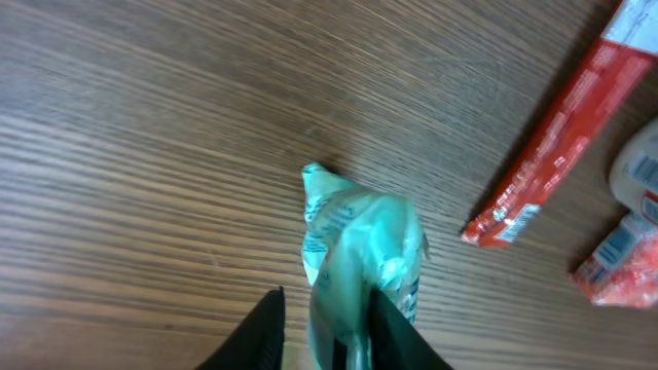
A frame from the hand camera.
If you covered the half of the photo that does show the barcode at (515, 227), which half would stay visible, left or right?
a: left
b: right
a: left
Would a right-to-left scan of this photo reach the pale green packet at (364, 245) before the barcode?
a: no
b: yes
a: no
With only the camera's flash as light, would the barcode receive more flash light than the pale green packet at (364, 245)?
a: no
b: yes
a: no
